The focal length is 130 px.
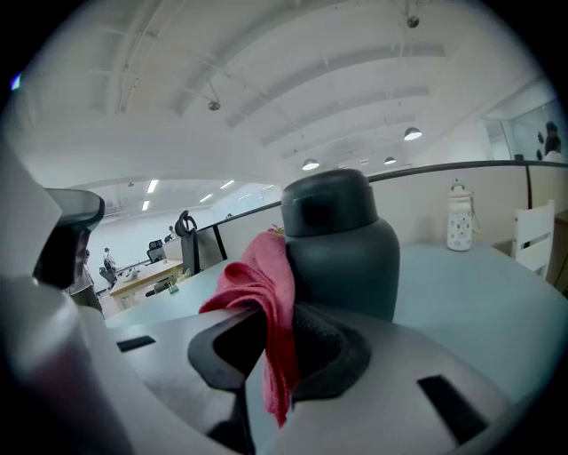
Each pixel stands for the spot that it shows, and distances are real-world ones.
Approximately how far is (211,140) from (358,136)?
198.83 inches

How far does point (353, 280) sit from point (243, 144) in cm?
436.3

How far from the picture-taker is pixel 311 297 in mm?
113

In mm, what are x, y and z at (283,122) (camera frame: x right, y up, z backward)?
(-17, 3245, -3273)

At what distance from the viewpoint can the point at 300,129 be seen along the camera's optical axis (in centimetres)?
355.5

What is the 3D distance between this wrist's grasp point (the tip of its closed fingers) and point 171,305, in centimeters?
49.7

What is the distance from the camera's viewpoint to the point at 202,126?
2224 mm

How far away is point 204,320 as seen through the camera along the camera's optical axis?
6.2cm

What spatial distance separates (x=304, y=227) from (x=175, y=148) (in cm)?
306.6

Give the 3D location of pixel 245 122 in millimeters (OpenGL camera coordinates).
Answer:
(-1032, 2922, -2871)

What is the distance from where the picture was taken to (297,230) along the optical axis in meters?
0.112

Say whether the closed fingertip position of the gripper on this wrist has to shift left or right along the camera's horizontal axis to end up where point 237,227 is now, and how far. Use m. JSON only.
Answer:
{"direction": "left", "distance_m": 0.265}

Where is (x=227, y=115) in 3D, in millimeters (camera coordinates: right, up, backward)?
(-1351, 2794, -2426)

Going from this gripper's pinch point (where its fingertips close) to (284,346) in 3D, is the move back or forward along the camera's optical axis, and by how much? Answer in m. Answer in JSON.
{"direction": "back", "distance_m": 0.027}

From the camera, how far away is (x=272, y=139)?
3.927 m

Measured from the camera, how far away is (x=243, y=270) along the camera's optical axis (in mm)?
96

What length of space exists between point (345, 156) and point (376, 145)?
1.447 metres

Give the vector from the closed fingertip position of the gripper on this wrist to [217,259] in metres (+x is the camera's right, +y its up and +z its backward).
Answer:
(-0.500, -0.162, -0.838)

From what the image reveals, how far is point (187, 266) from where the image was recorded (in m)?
0.855

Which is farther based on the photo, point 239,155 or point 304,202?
point 239,155

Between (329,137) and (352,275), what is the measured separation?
557.2cm

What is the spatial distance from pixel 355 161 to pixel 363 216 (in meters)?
6.579

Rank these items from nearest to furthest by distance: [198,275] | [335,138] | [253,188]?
[198,275] → [335,138] → [253,188]

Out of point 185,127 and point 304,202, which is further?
point 185,127

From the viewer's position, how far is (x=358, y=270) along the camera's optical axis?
0.280 ft

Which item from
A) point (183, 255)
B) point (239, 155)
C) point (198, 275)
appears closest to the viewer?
point (198, 275)

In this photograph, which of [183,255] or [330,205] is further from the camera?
[183,255]
